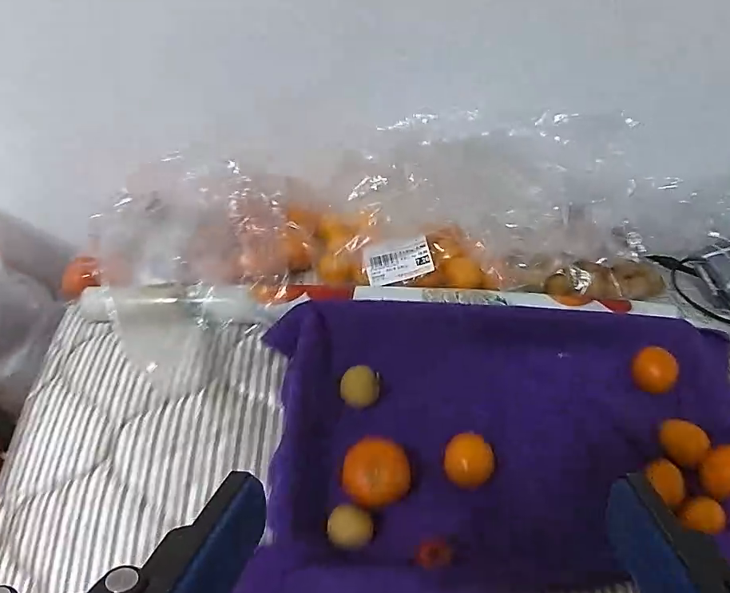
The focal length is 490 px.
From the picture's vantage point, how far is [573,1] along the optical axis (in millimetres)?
362

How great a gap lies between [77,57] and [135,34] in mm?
67

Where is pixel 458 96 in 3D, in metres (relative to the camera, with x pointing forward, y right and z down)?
(0.424, 0.080, -0.187)

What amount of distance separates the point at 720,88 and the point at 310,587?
1.937 feet

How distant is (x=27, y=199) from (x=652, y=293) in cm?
69.2

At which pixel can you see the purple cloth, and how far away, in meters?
(526, 399), 0.343 meters

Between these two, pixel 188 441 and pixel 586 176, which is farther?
pixel 586 176

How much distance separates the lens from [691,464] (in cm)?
27.6

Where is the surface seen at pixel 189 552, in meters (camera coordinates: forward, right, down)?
(0.078, -0.034, 0.046)

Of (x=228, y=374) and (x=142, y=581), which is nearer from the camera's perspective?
(x=142, y=581)

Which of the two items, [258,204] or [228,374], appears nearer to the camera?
[228,374]

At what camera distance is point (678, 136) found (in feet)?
1.441

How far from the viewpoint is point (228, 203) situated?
40.2 centimetres

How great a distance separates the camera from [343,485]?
276 mm

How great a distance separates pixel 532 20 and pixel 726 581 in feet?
1.476

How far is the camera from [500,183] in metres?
0.428

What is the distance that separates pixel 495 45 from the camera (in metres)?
0.395

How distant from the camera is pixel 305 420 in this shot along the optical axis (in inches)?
11.84
